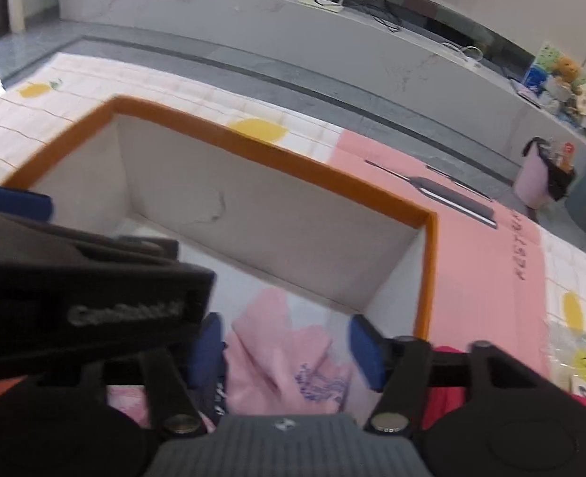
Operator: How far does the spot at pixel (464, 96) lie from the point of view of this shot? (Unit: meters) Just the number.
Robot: 1.277
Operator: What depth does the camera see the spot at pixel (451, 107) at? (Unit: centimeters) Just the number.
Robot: 133.6
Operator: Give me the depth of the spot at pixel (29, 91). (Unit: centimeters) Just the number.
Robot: 36.0
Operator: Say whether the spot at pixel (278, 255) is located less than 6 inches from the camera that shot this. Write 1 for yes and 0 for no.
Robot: 0
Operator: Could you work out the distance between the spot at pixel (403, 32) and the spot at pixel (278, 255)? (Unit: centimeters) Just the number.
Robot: 144.7
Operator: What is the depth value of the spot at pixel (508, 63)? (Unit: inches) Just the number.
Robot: 51.3
